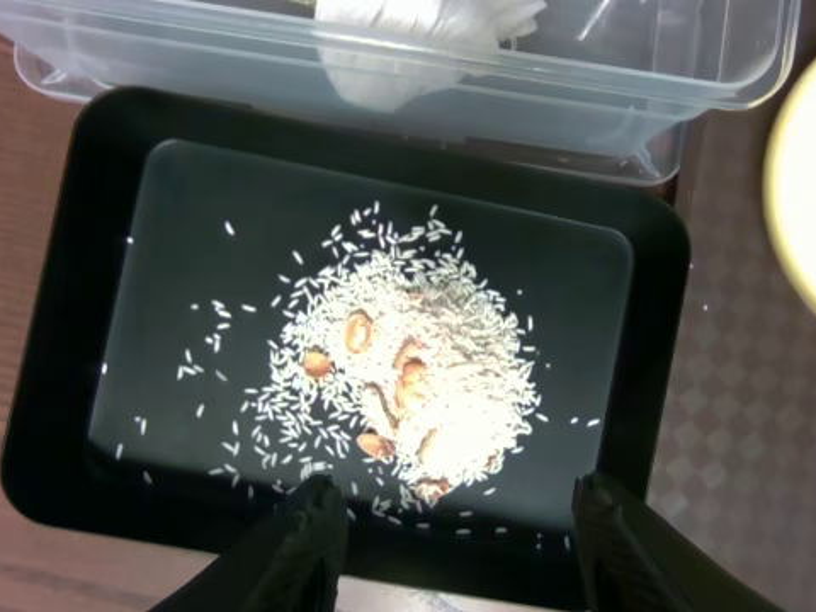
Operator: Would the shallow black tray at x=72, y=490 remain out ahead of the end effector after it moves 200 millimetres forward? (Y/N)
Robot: N.
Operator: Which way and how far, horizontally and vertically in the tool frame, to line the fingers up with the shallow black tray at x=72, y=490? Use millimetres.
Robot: 172 left, 112 down
